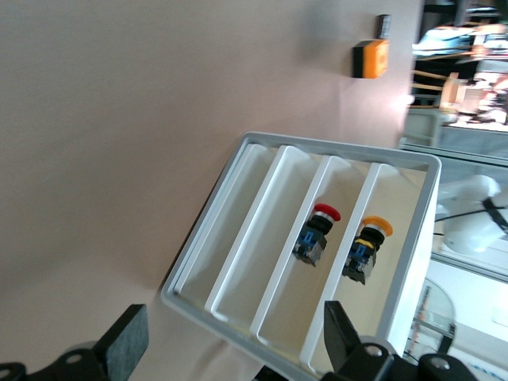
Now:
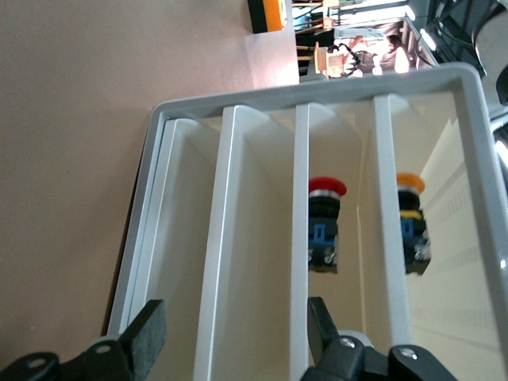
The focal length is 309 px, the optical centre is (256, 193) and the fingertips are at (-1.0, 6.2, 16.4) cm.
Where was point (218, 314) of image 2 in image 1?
[235, 272]
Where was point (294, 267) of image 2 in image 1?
[283, 250]
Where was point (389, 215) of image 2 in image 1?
[346, 238]
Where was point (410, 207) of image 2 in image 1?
[369, 239]
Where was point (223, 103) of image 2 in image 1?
[283, 142]
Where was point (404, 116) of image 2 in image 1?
[394, 179]
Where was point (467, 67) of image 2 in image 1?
[436, 158]
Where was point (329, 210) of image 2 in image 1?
[321, 226]
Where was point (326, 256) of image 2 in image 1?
[306, 251]
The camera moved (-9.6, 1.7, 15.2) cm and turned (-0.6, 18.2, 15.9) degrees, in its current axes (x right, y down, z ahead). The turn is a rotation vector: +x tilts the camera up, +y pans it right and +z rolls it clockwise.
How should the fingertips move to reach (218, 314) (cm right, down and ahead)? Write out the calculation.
In image 1: (235, 272)
Lens distortion: small
With the camera's turn undone = (235, 272) rotated by (0.6, -18.2, -15.9) degrees = (157, 291)
Parallax in x = 157 - 218 = -61 px
Pixels from centre = 157 - 256 = -99 px
Depth = (focal length × move right - pixels from centre × move ahead) / parallax = (309 × (-9.6) - (-99) × 15.2) / (-61) = (-2966.4 - (-1504.8)) / (-61) = -1461.6 / (-61) = 24.0 cm
Right of the camera = (x - centre x) × depth / focal length = (218 - 256) × 24.0 / 309 = -3.0 cm
Down from the camera = (y - centre y) × depth / focal length = (314 - 193) × 24.0 / 309 = 9.4 cm
Offset = (right, down, depth) - fingertips = (-3.0, 9.4, 24.0) - (-1.0, 6.2, 16.4) = (-2.0, 3.2, 7.6) cm
Is that point where the fingertips would close? no
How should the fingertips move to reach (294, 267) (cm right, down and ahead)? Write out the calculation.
In image 1: (283, 250)
Lens distortion: small
With the camera's turn undone = (283, 250) rotated by (0.6, -18.2, -15.9) degrees = (199, 252)
Parallax in x = 199 - 294 = -95 px
Pixels from centre = 199 - 256 = -57 px
Depth = (focal length × move right - pixels from centre × move ahead) / parallax = (309 × (-9.6) - (-57) × 15.2) / (-95) = (-2966.4 - (-866.4)) / (-95) = -2100 / (-95) = 22.1 cm
Right of the camera = (x - centre x) × depth / focal length = (294 - 256) × 22.1 / 309 = 2.7 cm
Down from the camera = (y - centre y) × depth / focal length = (267 - 193) × 22.1 / 309 = 5.3 cm
Offset = (right, down, depth) - fingertips = (2.7, 5.3, 22.1) - (-1.0, 6.2, 16.4) = (3.7, -0.9, 5.7) cm
Is that point where the fingertips would close? no
